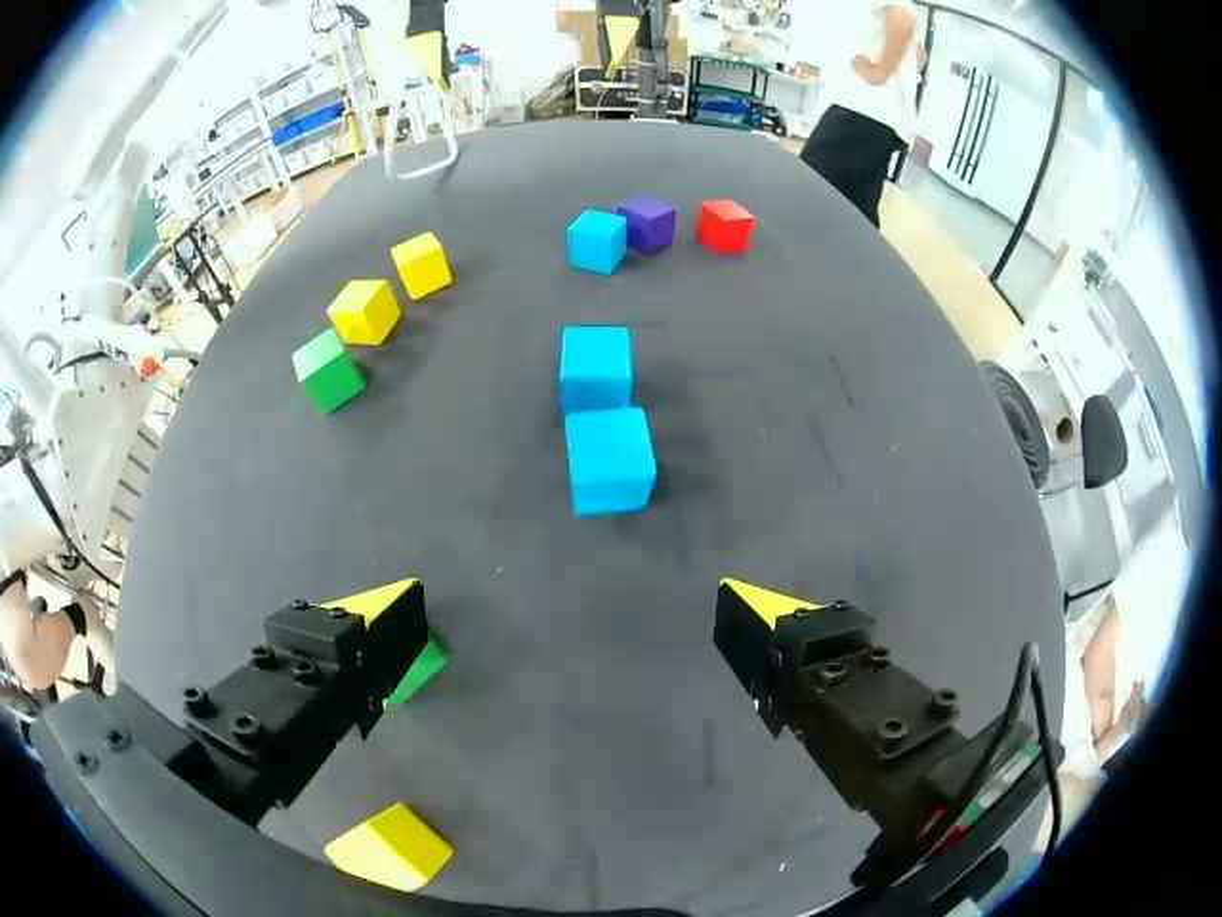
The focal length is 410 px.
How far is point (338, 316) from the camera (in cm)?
20.1
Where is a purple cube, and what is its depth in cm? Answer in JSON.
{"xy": [652, 218], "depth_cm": 23.5}
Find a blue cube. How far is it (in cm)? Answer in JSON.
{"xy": [613, 469], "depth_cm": 14.1}
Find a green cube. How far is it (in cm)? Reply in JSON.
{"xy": [329, 373], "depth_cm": 17.9}
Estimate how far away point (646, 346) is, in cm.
21.2
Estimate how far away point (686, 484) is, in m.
0.17
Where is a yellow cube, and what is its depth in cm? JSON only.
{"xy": [422, 262], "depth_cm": 22.5}
